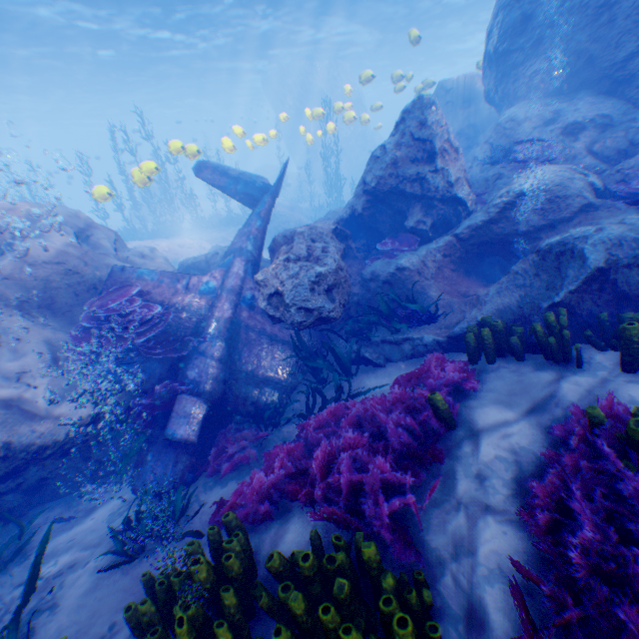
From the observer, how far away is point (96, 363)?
6.26 meters

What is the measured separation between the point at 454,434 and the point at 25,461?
688cm

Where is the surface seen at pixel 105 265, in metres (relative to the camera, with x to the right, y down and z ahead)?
(-5.29, -1.35, 7.90)

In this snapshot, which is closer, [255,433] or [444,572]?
[444,572]

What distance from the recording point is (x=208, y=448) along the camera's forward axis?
6238 mm

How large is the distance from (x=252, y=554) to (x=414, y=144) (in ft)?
28.8

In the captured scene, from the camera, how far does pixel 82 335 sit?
6145 millimetres

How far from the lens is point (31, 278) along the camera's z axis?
6746 millimetres

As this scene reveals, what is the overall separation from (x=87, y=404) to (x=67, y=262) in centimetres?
344

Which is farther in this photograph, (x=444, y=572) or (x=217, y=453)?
(x=217, y=453)

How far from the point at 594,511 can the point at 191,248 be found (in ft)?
65.7

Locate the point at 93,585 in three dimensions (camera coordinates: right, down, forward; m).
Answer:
(-2.77, 3.26, 3.91)

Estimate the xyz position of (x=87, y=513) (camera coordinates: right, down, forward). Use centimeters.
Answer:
(-421, 352, 580)

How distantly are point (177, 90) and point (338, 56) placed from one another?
764 inches

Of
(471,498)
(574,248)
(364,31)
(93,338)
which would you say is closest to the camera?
(471,498)

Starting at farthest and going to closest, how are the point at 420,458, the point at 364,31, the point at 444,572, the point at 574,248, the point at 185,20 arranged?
the point at 364,31, the point at 185,20, the point at 574,248, the point at 420,458, the point at 444,572

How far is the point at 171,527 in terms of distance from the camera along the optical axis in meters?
4.45

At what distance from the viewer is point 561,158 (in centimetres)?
773

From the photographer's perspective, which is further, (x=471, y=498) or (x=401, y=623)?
(x=471, y=498)

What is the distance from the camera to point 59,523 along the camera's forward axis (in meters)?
5.63

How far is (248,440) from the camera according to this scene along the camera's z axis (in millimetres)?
6309

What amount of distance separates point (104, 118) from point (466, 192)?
60756mm

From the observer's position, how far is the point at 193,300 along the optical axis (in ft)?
23.9
